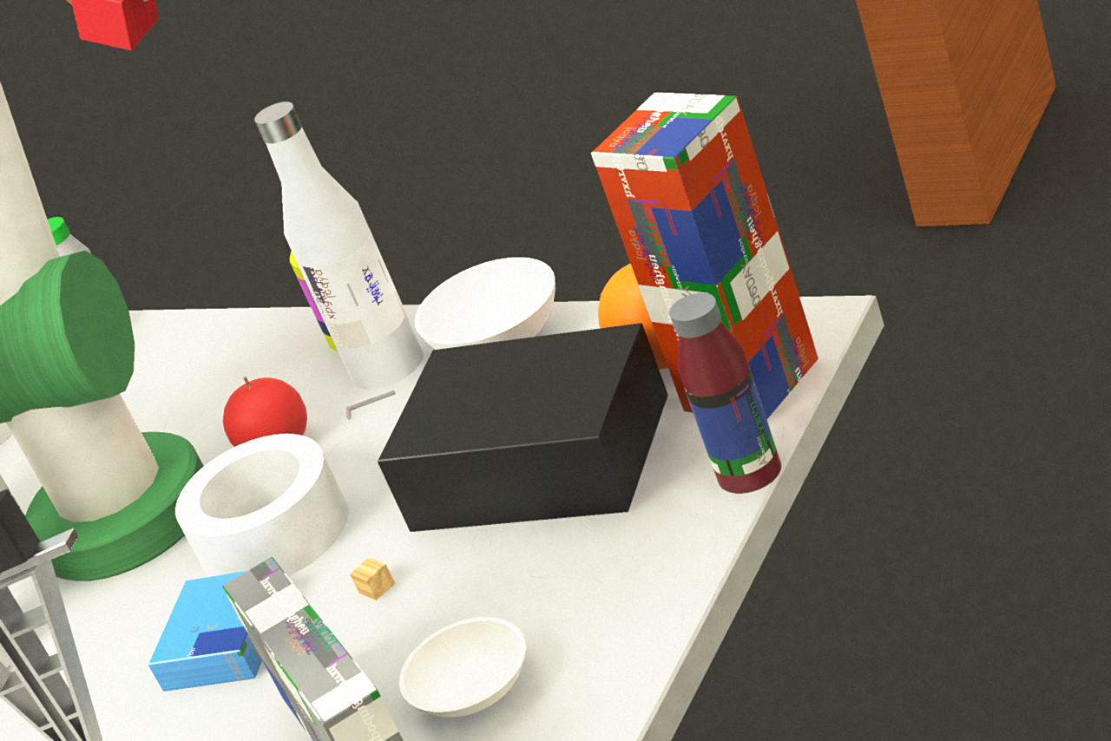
(1) distance from pixel 442,276 to the bottle @ 339,259?
A) 0.85 m
B) 1.63 m
C) 6.05 m
D) 3.14 m
Solution: B
(2) Would the hex key @ 367,403 be farther from the viewpoint than the box @ 308,660?
A) No
B) Yes
Solution: B
(3) Let me know the depth of pixel 43,433.
A) 0.83 m
B) 1.46 m
C) 0.48 m
D) 2.55 m
Solution: B
(4) What's the camera-distance offset of pixel 532,175 beyond the bottle @ 339,259?
A) 1.81 m
B) 4.10 m
C) 2.72 m
D) 1.20 m
Solution: A
(5) Which is farther away in this picture, pixel 442,276 or pixel 253,589?
A) pixel 442,276
B) pixel 253,589
Solution: A
(6) quick check: pixel 627,108 or pixel 277,688 closer to cam?
A) pixel 627,108
B) pixel 277,688
Solution: B
(7) depth of pixel 292,411
A) 7.24 m
B) 0.71 m
C) 1.53 m
D) 3.33 m
Solution: C
